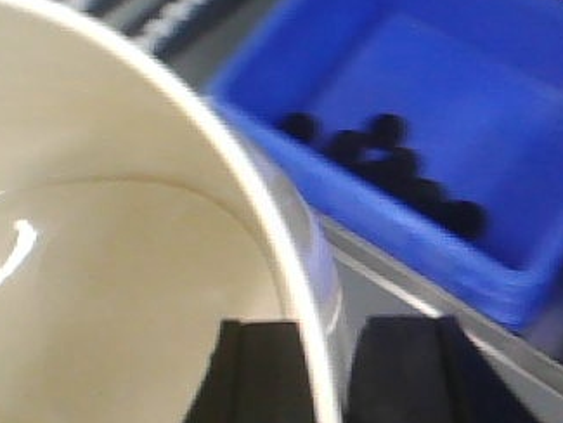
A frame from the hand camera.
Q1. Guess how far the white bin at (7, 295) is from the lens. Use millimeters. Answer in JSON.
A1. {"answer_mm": 215}

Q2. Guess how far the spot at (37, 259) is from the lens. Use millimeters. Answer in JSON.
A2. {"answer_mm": 213}

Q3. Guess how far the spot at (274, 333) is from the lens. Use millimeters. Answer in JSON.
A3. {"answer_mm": 111}

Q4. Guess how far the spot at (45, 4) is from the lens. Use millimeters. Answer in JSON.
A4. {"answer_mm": 140}

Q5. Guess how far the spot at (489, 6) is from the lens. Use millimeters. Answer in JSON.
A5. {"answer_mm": 875}

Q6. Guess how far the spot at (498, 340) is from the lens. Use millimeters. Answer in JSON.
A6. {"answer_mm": 1207}

